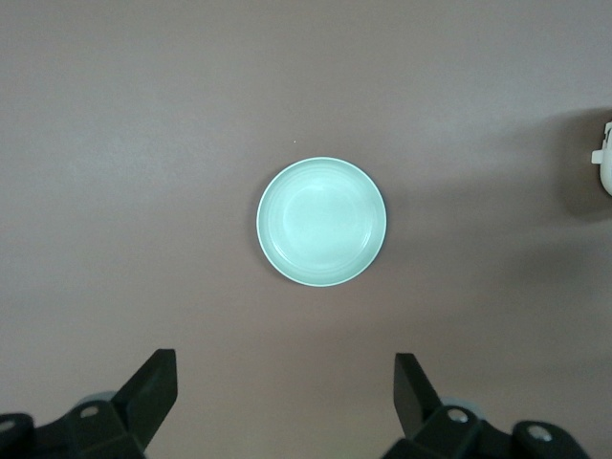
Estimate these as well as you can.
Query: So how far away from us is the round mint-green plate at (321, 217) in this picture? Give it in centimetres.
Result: 53.8 centimetres.
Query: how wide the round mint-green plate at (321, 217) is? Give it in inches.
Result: 7.1 inches.
